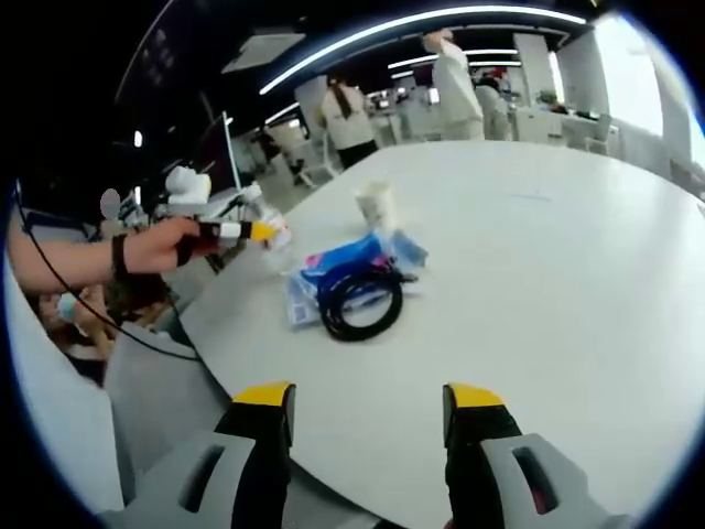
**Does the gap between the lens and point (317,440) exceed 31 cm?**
No

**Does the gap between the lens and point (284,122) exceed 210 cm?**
Yes

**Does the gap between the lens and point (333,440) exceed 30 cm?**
No

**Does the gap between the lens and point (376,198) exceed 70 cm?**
No

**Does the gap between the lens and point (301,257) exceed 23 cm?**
Yes

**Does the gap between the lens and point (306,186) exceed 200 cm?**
Yes

